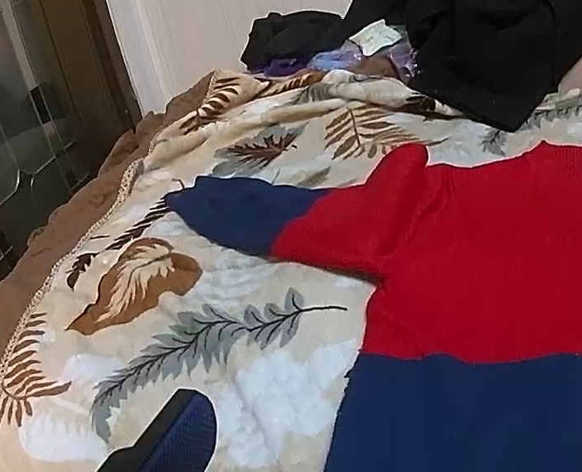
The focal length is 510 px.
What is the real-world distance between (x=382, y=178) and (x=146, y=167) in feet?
1.32

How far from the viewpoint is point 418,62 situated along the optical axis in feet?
2.42

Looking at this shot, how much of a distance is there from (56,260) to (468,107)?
579 millimetres

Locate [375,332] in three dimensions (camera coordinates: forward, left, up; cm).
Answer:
(36.6, -6.1, -7.1)

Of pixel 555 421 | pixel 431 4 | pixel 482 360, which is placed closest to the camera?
pixel 555 421

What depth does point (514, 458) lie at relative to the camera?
0.25 meters

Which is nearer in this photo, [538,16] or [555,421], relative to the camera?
[555,421]

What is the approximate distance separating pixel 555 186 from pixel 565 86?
306 millimetres

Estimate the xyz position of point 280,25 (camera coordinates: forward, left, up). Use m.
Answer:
(1.066, 0.042, 0.463)

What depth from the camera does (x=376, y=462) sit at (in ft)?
0.89

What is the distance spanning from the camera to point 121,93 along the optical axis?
4.244 feet

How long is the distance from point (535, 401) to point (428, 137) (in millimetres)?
416

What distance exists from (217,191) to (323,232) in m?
0.21

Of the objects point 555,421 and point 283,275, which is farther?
point 283,275

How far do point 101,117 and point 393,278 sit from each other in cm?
109.1

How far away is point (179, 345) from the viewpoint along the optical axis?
0.42 m

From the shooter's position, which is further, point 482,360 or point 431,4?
point 431,4

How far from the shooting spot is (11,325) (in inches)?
20.35

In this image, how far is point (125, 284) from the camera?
0.51 meters

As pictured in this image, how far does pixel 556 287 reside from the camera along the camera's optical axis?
1.135 ft

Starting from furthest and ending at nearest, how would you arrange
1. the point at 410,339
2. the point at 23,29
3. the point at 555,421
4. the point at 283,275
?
1. the point at 23,29
2. the point at 283,275
3. the point at 410,339
4. the point at 555,421

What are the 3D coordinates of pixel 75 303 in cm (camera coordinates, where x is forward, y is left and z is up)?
(51.5, 23.9, -6.9)

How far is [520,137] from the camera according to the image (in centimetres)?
57.1
